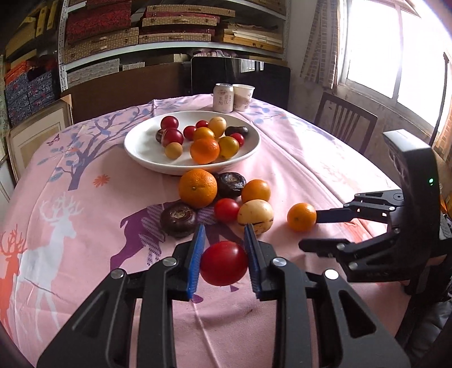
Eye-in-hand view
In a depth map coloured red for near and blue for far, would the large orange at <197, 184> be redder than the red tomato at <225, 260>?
no

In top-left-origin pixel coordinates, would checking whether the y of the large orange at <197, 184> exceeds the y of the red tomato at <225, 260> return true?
no

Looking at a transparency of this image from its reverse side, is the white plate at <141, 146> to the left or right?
right

